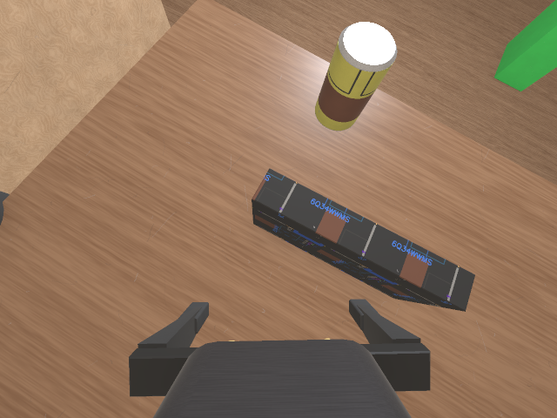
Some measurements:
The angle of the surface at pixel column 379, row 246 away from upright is 90 deg.
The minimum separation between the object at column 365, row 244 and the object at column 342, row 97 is 14.6cm.
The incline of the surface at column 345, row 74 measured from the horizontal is 90 deg.
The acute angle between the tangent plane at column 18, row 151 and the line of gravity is 0 deg.
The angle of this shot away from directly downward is 15 deg.
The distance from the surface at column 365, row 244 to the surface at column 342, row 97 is 19.1cm.
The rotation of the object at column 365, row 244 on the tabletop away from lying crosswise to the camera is 27 deg.
